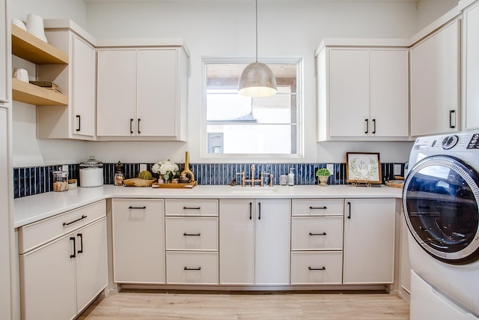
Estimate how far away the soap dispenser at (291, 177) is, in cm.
255.3
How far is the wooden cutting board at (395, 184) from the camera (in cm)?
247.0
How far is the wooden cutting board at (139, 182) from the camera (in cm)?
243.2
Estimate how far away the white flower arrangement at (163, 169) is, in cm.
245.3
